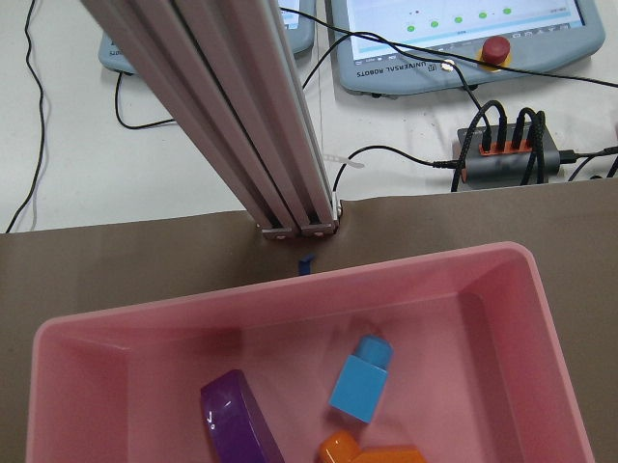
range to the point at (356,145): 21.1 in
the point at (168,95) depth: 7.9 in
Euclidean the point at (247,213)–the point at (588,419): 12.2 in
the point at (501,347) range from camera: 13.0 in
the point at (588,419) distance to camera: 12.5 in
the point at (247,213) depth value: 16.1 in
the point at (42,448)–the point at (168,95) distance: 9.4 in
